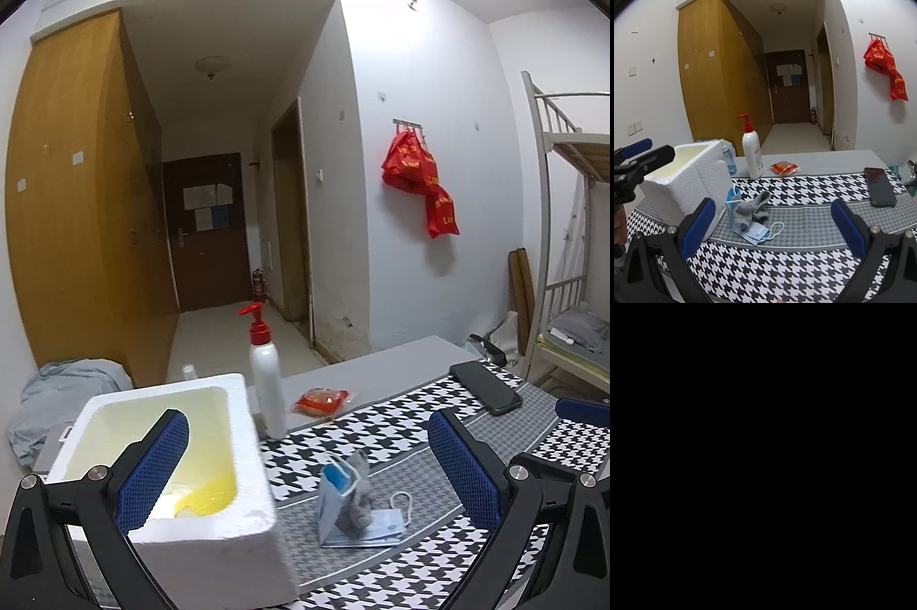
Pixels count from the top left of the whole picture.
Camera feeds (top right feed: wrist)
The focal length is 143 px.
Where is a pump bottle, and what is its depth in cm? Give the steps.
Pixel: (752, 151)
Edge pixels: (745, 113), (757, 178)
Span in the image = sqrt((757 - 745)**2 + (178 - 113)**2) = 66 px
Physical span ~ 20.0 cm
Depth = focal length * physical span / span in the image = 143 * 20.0 / 66 = 43.3 cm
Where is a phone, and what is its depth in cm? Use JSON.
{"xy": [879, 186], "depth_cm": 30.6}
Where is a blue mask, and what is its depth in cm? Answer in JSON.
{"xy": [755, 233], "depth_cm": 25.6}
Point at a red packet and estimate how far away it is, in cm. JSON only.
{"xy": [784, 168], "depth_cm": 44.4}
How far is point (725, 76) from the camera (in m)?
1.278
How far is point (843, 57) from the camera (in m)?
1.120
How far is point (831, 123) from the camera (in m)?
2.628
